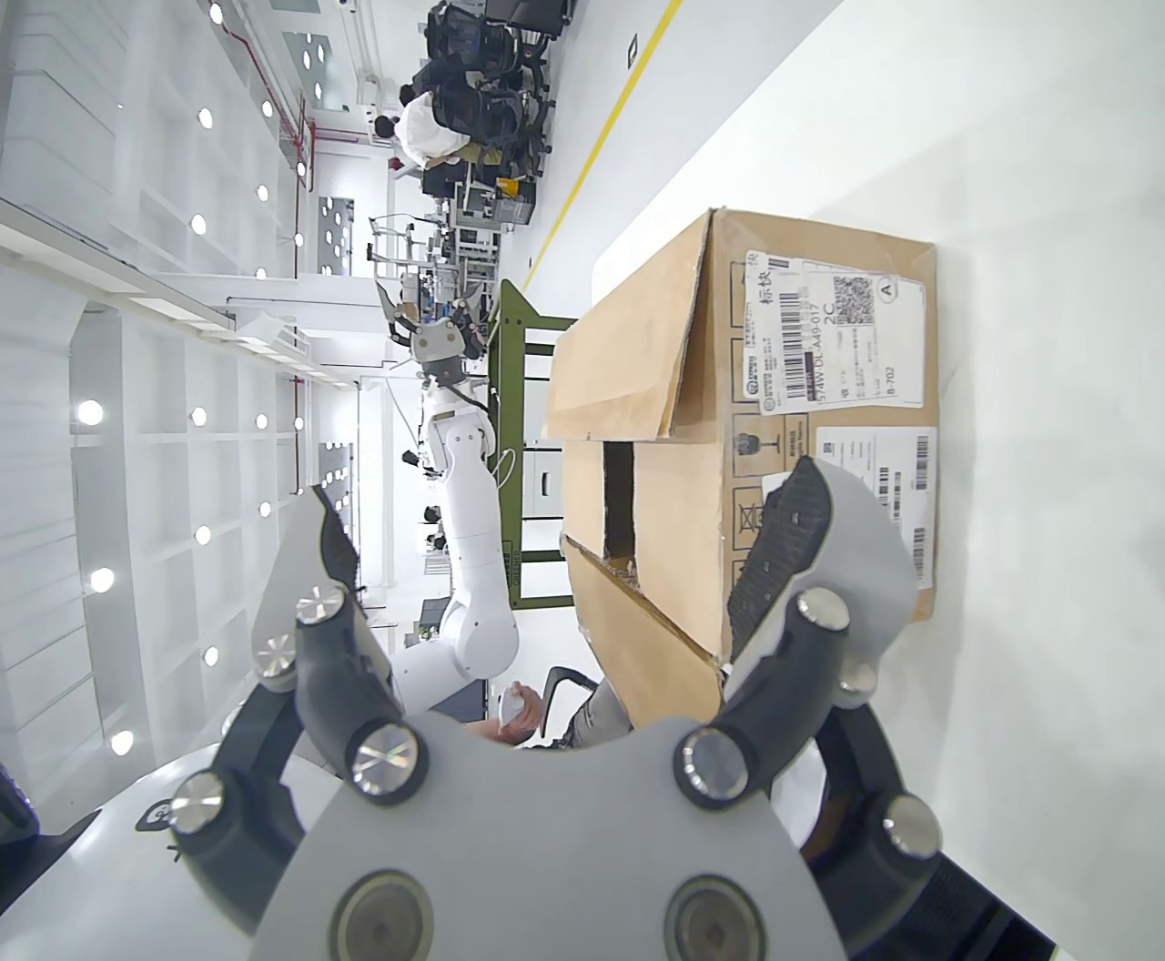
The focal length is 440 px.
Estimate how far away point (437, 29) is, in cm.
299.3
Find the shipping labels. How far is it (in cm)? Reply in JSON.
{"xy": [828, 336], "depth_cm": 22.9}
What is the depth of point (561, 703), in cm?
121.6
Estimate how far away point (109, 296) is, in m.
3.964
